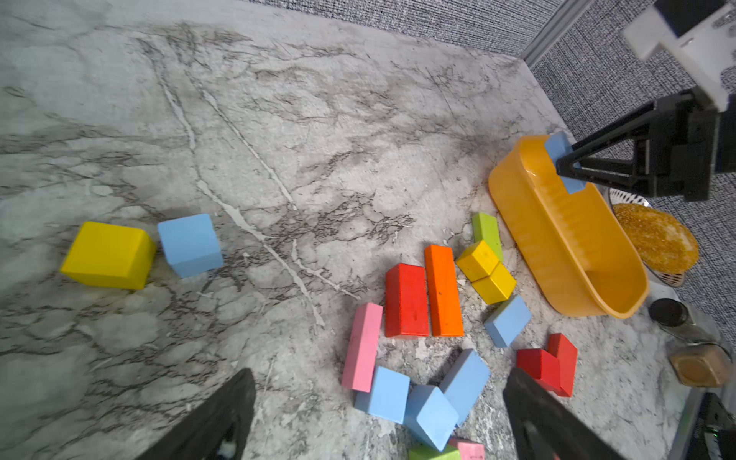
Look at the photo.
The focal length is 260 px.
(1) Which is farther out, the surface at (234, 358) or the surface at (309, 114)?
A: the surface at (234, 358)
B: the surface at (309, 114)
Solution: B
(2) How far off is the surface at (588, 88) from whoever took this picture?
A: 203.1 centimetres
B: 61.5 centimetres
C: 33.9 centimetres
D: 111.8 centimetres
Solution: B
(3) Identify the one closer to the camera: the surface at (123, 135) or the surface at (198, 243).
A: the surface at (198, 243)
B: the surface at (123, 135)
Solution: A
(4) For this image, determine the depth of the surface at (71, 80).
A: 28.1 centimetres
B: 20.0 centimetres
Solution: B
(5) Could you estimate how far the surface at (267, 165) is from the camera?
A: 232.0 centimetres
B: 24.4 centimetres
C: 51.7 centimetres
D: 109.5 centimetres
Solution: B
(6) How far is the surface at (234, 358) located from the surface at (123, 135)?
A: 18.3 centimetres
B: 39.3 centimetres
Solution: A
